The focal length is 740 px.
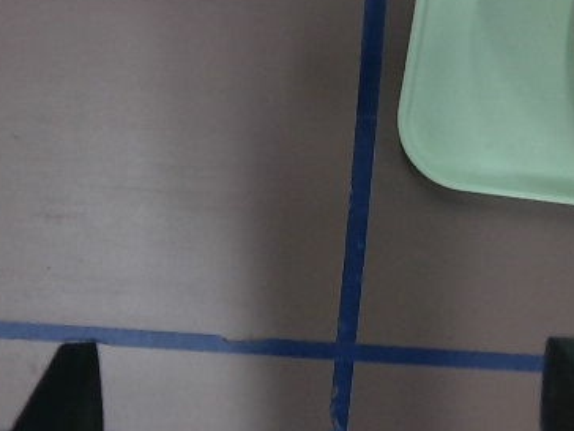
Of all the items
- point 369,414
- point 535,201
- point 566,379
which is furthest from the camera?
point 369,414

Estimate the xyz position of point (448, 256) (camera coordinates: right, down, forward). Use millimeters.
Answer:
(79, 20, 368)

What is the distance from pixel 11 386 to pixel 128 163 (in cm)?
13.4

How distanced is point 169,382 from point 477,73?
216 mm

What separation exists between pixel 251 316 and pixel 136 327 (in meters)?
0.058

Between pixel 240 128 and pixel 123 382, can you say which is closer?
pixel 240 128

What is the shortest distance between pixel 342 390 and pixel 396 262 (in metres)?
0.073

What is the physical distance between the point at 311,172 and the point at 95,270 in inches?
4.63

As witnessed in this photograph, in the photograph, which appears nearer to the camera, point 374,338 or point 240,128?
point 240,128

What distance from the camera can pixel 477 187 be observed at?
1.135 feet

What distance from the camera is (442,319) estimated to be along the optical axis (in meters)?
0.376

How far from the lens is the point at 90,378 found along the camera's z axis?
137 millimetres

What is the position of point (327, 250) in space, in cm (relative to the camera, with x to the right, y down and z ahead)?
(2.0, 1.7, 36.5)

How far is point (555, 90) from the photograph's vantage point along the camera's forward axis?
0.346 meters

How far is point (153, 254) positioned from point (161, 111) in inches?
2.81

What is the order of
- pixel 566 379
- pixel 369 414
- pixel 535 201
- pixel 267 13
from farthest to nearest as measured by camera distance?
pixel 369 414 > pixel 535 201 > pixel 267 13 > pixel 566 379

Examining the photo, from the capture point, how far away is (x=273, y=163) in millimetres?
353

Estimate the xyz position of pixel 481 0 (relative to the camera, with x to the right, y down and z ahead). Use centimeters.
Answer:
(8.9, -9.8, 33.4)

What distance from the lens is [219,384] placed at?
0.384 metres

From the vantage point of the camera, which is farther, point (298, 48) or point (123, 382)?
point (123, 382)

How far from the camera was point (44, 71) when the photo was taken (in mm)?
339

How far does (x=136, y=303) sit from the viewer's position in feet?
1.217

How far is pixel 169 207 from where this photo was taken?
0.358 meters
